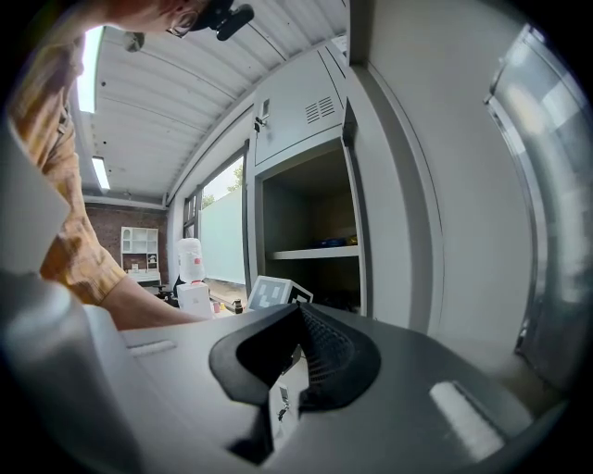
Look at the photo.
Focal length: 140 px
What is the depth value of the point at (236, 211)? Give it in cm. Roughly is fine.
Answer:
170 cm.
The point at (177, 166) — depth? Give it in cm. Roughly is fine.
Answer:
211 cm.
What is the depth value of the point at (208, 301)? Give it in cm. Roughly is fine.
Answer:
120 cm.
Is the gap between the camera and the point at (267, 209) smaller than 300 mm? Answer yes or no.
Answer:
No.
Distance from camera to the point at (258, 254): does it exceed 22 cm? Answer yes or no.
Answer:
Yes.
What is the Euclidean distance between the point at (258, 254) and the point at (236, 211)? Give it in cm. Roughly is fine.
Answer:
157 cm.
